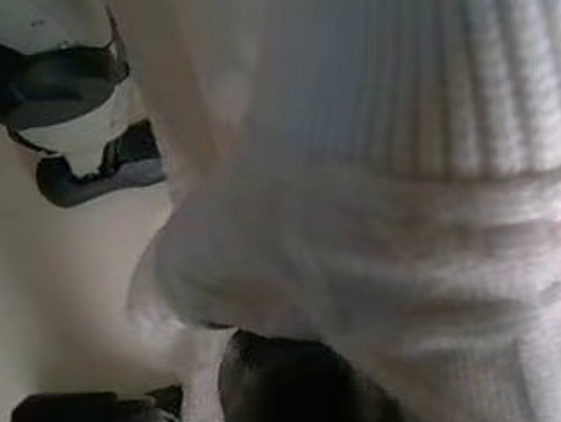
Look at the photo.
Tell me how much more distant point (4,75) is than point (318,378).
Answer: 336 millimetres
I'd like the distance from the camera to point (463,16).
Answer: 55 millimetres
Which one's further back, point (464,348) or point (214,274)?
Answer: Point (214,274)
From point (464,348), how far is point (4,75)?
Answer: 396 millimetres
